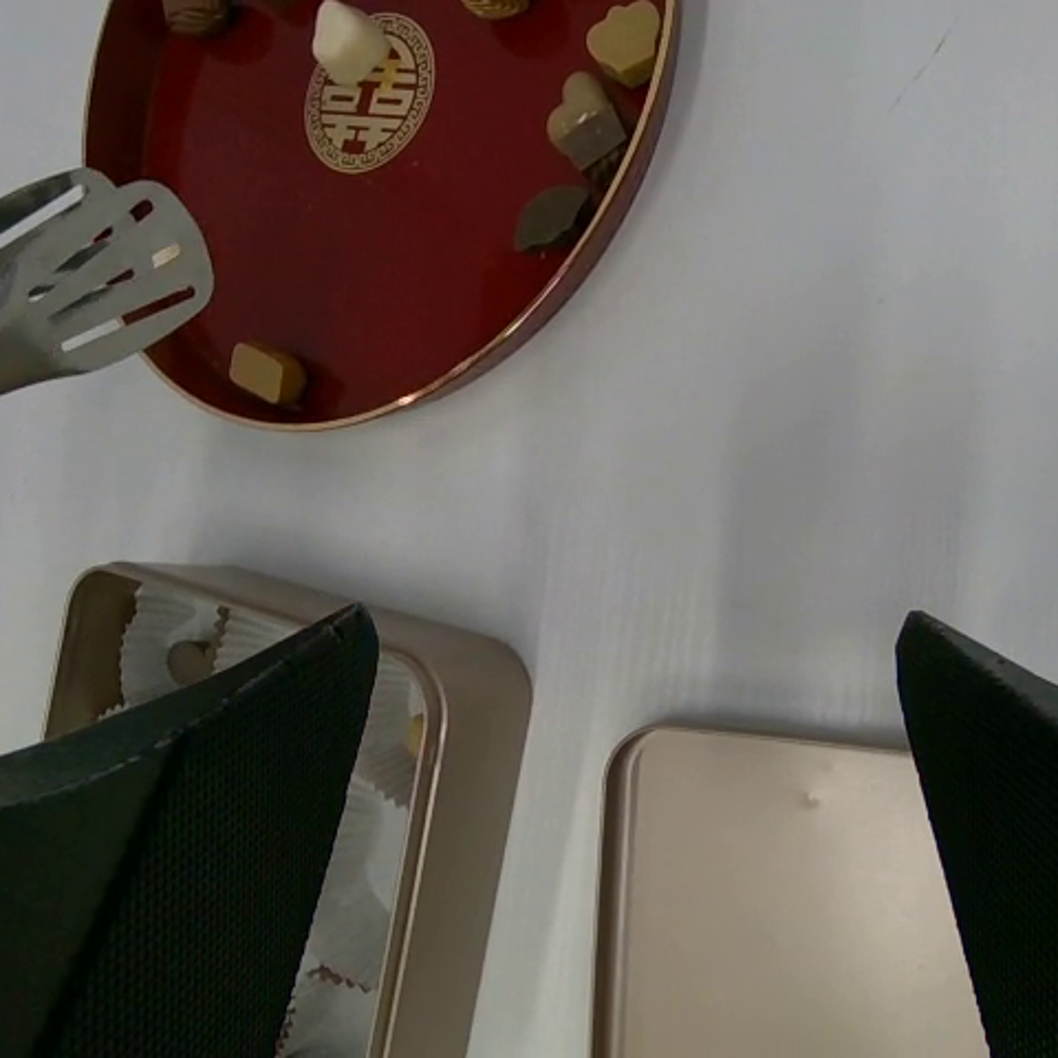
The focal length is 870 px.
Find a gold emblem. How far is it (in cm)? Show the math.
Location: (360, 126)
Edge pixels: (313, 151), (429, 44)
Size in the image = √((429 − 313)² + (151 − 44)²) = 158 px
True size ≈ 7.0 cm
Distance = focal length × true size / size in the image = 870 × 7.0 / 158 = 38.5 cm
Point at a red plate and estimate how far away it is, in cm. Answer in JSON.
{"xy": [373, 265], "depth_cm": 35.9}
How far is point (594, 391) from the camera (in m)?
0.319
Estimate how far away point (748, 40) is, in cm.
30.5
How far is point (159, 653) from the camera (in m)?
0.370
